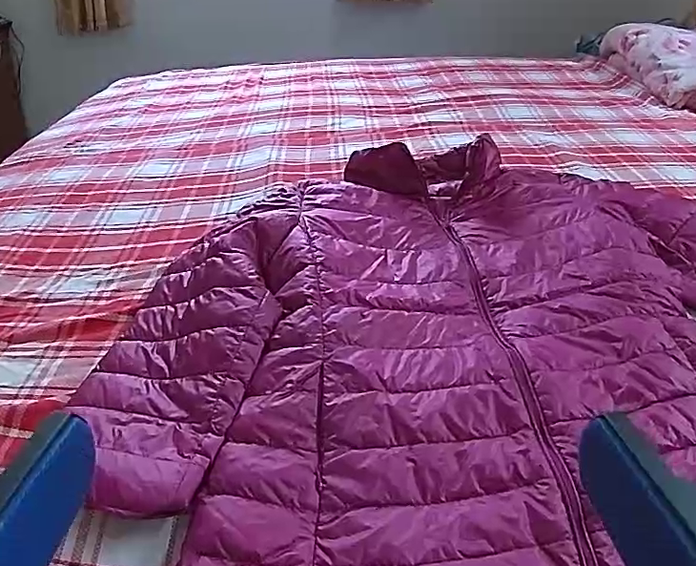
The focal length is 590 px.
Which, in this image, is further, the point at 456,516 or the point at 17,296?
the point at 17,296

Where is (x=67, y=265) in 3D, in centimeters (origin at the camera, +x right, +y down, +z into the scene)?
(-32.1, -1.6, 61.8)

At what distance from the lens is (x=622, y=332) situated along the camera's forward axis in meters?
0.441

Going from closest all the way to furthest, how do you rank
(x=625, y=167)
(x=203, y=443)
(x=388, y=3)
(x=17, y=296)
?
(x=203, y=443) → (x=17, y=296) → (x=625, y=167) → (x=388, y=3)

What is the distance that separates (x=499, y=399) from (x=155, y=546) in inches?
9.79

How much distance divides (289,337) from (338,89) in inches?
36.95

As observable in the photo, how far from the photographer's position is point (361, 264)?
0.548 meters

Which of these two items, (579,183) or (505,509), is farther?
(579,183)

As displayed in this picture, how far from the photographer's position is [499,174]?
2.348ft

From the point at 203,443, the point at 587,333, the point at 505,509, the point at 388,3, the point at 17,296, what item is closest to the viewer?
the point at 505,509

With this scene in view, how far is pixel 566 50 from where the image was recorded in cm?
227.5

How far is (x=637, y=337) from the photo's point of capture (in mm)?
434

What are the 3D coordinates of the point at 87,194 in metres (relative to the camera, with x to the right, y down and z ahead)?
(-0.382, -0.126, 0.793)

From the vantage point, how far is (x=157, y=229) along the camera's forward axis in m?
0.697

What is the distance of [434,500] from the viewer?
13.27 inches

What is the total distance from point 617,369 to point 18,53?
2.767 metres

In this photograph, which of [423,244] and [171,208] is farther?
[171,208]

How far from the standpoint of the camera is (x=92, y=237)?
2.233 feet

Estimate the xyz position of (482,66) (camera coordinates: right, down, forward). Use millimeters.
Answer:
(359, -563, 1437)

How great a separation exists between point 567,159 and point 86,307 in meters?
0.696

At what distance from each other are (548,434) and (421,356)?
117 millimetres

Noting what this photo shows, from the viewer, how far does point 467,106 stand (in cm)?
110.3

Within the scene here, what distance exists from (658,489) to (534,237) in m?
0.534
